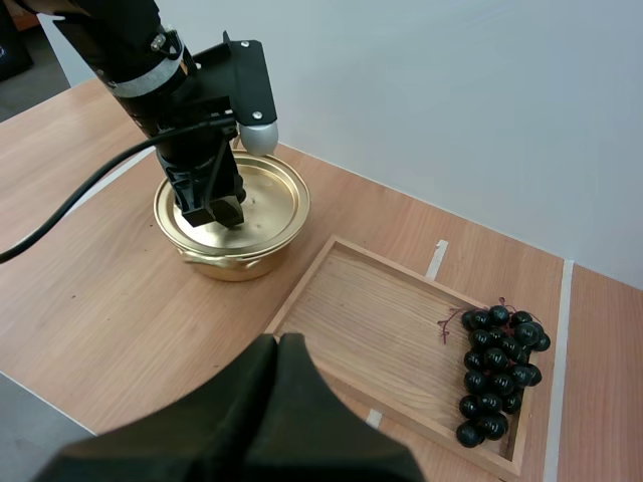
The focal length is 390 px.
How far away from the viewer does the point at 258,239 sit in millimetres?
407

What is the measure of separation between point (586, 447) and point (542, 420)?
44mm

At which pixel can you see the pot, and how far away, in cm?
[232,263], 39.1 cm

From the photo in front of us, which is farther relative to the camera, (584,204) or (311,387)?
(584,204)

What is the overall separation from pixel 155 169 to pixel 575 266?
0.604 meters

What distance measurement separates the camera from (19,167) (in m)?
0.540

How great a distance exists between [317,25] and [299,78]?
0.258 feet

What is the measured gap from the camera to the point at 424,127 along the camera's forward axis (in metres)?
0.497

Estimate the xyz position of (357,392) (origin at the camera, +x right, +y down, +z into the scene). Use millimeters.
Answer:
(31, 142, 375)

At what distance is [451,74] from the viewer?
0.437m

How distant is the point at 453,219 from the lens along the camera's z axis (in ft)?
1.844

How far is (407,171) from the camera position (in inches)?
21.91

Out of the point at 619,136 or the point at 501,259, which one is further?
the point at 501,259

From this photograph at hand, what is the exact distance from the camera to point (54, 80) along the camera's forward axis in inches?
77.83

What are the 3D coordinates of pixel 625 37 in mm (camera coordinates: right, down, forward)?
(268, -184, 347)

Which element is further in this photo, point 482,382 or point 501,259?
point 501,259

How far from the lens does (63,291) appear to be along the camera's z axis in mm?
426

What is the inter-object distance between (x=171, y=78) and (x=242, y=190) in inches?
6.31

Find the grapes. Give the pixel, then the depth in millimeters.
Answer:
(497,367), 361 millimeters
